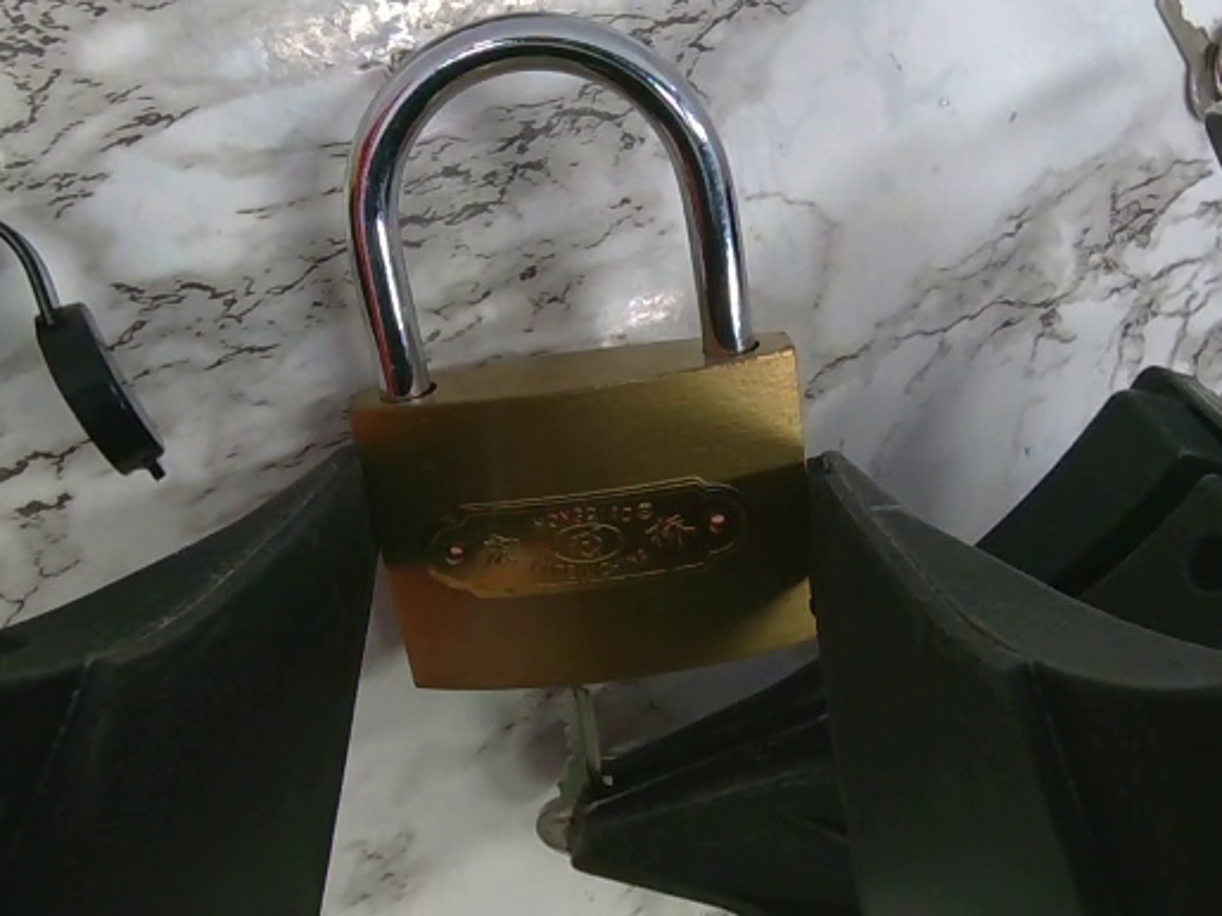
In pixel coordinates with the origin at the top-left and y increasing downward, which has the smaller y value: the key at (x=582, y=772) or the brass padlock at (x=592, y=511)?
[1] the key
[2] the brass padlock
[2] the brass padlock
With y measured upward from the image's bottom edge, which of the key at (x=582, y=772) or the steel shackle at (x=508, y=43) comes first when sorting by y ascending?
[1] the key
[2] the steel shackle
[1] the key
